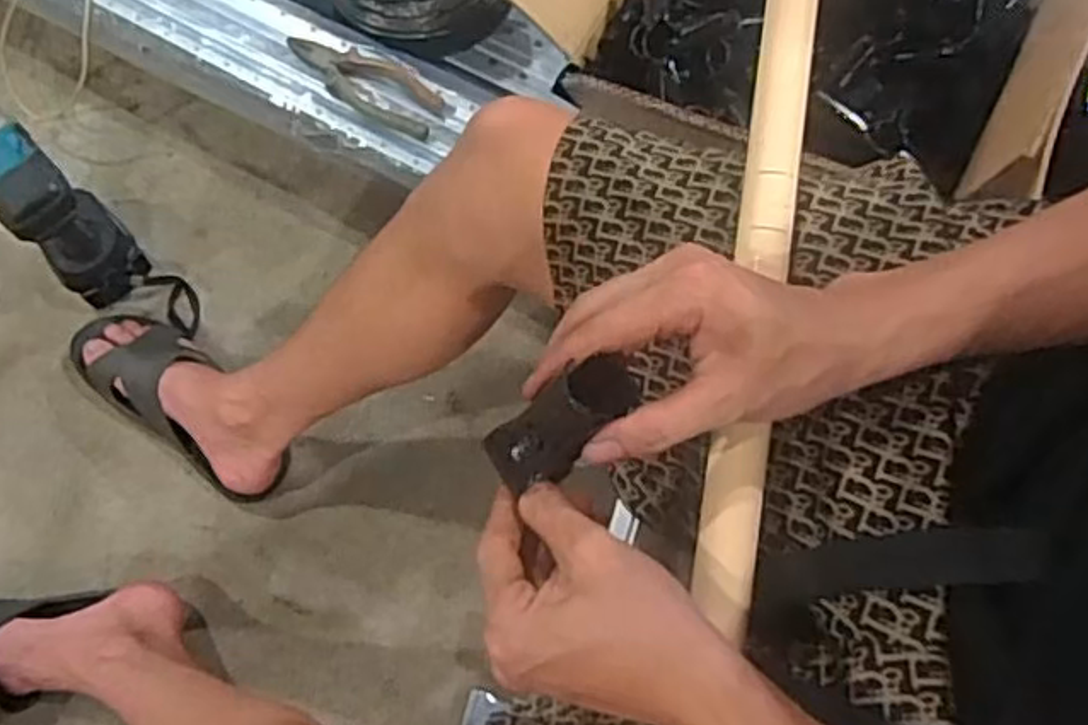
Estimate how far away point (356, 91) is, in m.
0.89
